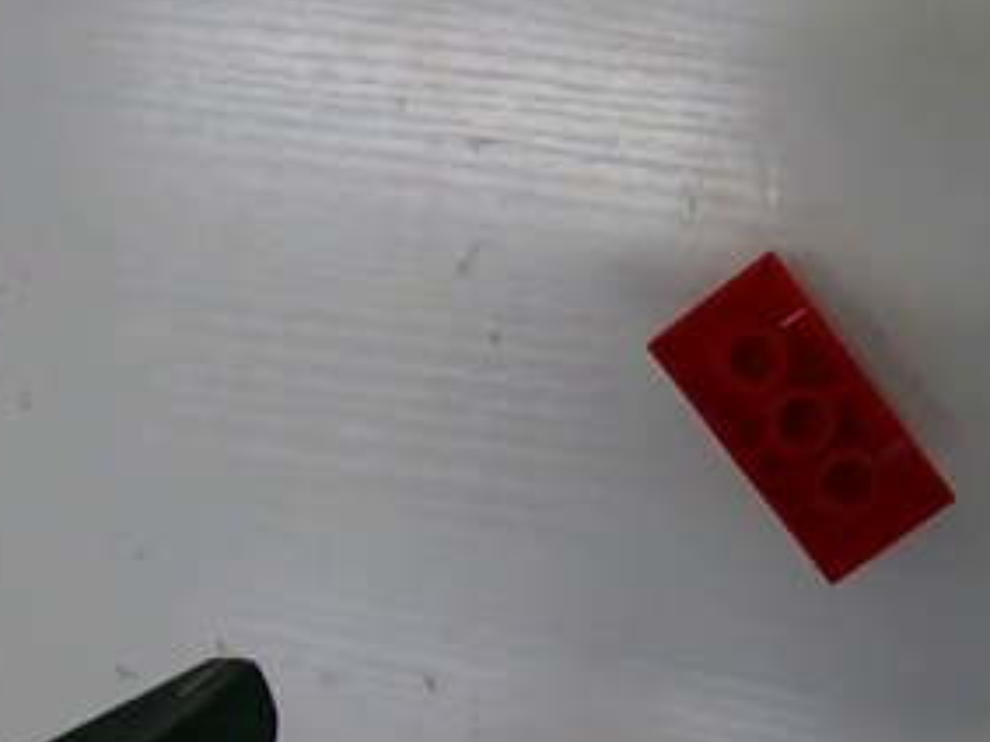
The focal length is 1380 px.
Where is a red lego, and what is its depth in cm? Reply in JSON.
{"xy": [757, 358], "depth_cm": 27.7}
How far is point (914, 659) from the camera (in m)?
0.313
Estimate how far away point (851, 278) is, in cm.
29.0
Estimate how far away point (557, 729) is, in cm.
32.6
